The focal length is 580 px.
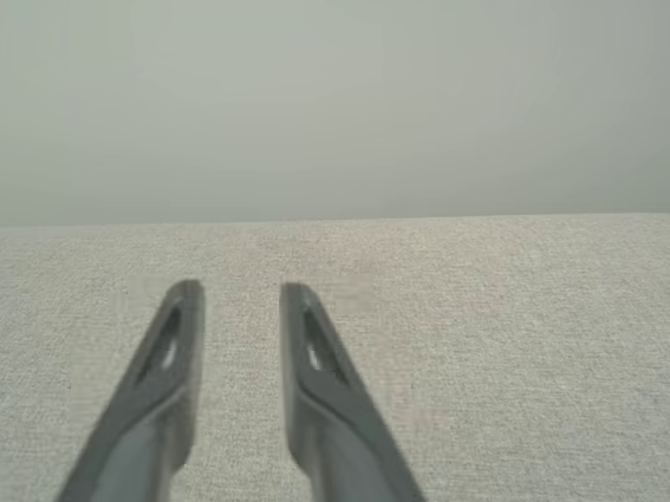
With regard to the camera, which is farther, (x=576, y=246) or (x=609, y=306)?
(x=576, y=246)

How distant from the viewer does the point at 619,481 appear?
26.1 cm

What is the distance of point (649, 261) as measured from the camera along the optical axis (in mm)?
424

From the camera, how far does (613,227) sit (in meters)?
0.478

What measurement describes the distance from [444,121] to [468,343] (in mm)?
357

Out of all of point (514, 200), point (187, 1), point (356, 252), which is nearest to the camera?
point (356, 252)

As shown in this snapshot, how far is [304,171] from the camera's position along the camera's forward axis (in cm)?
67.5

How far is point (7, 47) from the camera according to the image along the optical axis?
0.610m

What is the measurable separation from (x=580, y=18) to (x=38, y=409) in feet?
1.858

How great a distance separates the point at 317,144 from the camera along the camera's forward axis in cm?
65.5

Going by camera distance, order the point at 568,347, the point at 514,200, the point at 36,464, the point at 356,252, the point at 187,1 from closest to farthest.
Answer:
the point at 36,464 < the point at 568,347 < the point at 356,252 < the point at 187,1 < the point at 514,200

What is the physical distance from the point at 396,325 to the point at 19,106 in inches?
22.11

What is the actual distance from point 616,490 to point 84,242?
378mm

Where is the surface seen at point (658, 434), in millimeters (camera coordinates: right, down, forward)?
(141, 81, 285)

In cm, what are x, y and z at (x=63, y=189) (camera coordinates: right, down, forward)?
(-35.4, -8.1, 70.6)

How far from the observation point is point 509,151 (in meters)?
0.650

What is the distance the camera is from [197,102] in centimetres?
63.5

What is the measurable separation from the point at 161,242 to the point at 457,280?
0.721ft

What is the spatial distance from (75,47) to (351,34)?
1.007 feet

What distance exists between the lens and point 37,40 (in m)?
0.605

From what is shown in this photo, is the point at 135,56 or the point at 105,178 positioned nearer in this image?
the point at 135,56

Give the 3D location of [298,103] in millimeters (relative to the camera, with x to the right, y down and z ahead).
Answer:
(-41, -161, 632)

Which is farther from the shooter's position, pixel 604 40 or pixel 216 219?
pixel 216 219
